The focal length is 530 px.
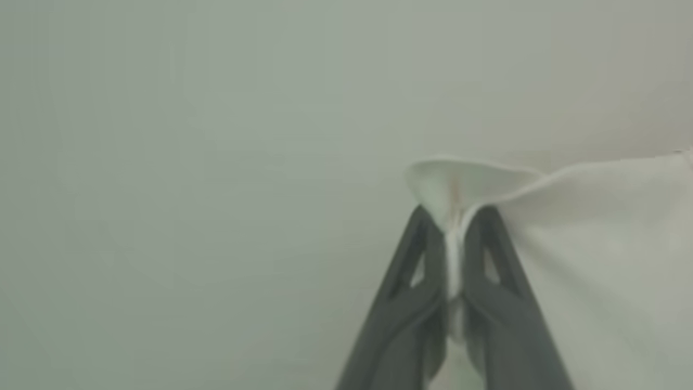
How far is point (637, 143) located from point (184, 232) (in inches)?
9.10

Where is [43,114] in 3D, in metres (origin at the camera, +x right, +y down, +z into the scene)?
(-0.142, -0.039, 0.292)

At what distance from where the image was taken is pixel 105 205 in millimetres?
305

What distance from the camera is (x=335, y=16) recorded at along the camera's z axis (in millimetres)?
239

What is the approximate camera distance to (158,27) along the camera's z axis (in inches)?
10.27

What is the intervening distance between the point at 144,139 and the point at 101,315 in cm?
11.3

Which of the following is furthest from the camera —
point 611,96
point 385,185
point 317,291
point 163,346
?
point 163,346

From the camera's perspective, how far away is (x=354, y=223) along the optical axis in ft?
0.905

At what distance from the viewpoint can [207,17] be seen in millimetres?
254

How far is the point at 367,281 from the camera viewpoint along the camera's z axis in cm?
28.7

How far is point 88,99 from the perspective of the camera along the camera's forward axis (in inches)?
11.17

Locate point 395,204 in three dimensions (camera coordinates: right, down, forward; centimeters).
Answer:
(2.4, 0.4, 26.7)

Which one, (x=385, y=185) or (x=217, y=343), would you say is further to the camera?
(x=217, y=343)

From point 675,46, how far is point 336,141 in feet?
0.530

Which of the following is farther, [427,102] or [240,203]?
[240,203]

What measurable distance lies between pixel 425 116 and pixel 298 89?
0.195ft

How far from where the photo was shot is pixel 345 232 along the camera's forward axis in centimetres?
27.9
